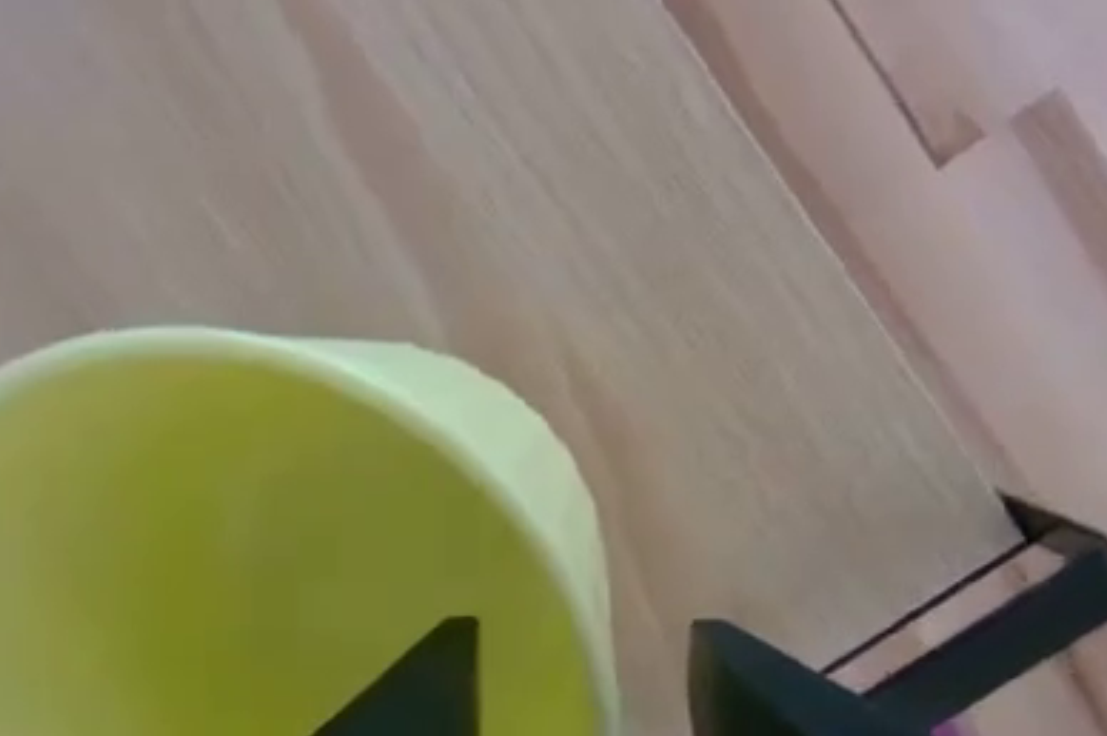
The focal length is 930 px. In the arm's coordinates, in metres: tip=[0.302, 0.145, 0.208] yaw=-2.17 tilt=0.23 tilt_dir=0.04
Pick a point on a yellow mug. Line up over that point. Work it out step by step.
Yellow mug: pixel (209, 631)
Where the gripper would land: (632, 535)
Gap right in the picture ≈ -0.062 m
Gap up in the picture ≈ -0.006 m
Picture right, in the arm's axes = (cos(yaw), sin(yaw)) = (cos(-2.17), sin(-2.17)) = (-0.564, -0.826)
Picture up, in the arm's axes = (-sin(yaw), cos(yaw)) = (0.826, -0.564)
Move = gap right × picture right + gap up × picture up = -0.062 × (-0.564, -0.826) + (-0.006) × (0.826, -0.564) = (0.030, 0.055) m
Target = tip + move = (0.302, 0.145) + (0.030, 0.055) = (0.332, 0.200) m
Length of the move = √(0.030² + 0.055²) = 0.063 m
Lined up to begin with (within 0.02 m)? 0.063 ≥ 0.02, so no
